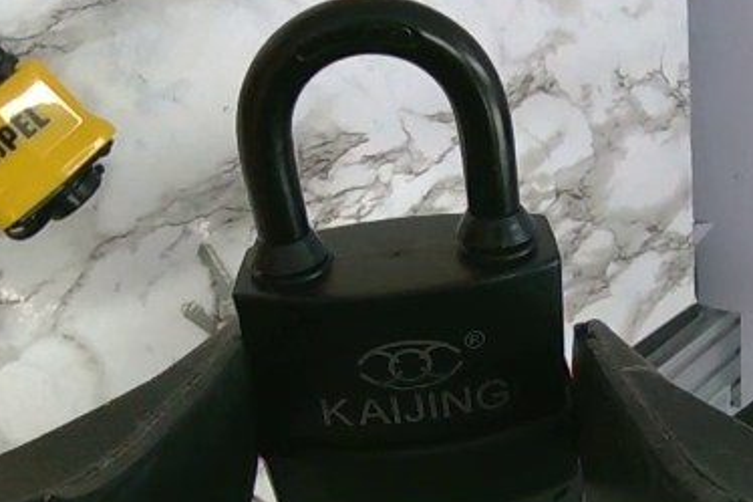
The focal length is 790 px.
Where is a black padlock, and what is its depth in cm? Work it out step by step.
Pixel: (403, 339)
Edge pixels: (240, 269), (555, 243)
Size in the image = sqrt((555 - 240)^2 + (269 - 243)^2) = 316 px
Physical size ≈ 5.0 cm
Depth = focal length * physical size / size in the image = 790 * 5.0 / 316 = 12.5 cm
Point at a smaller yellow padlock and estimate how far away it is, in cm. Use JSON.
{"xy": [23, 148], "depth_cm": 24.8}
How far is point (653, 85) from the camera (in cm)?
54.3
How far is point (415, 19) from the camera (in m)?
0.11
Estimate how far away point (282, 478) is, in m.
0.13
